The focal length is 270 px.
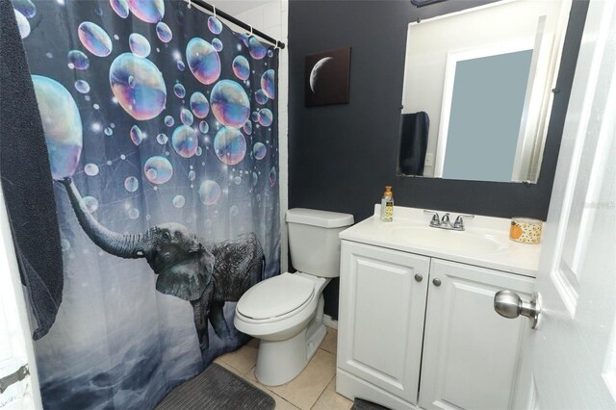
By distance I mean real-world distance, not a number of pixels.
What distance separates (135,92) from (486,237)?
5.35ft

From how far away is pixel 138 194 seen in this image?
44.6 inches

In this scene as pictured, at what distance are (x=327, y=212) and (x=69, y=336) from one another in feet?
4.37

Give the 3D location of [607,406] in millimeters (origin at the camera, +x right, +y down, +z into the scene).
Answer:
(297, 200, 269)

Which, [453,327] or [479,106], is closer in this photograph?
[453,327]

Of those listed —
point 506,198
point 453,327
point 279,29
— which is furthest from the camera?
point 279,29

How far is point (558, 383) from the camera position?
376 mm

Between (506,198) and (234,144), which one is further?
(234,144)

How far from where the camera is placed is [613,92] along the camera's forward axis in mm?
333

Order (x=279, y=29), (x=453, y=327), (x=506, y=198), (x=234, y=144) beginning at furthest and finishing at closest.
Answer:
(x=279, y=29) → (x=234, y=144) → (x=506, y=198) → (x=453, y=327)

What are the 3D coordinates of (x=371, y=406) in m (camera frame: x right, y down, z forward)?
(0.30, 0.98, 1.31)

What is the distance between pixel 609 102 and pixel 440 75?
3.87 feet

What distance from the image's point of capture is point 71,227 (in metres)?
0.96

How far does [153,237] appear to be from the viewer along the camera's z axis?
1209 millimetres

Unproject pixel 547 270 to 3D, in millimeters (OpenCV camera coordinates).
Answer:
(452, 125, 513)

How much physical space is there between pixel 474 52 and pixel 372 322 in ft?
4.41

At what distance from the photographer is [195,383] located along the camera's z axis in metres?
1.43

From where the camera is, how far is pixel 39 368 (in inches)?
37.7

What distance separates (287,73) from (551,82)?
139 centimetres

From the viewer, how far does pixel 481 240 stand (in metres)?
1.25

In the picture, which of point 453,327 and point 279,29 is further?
point 279,29

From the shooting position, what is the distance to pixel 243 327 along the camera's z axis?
4.22ft

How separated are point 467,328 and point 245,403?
1079mm
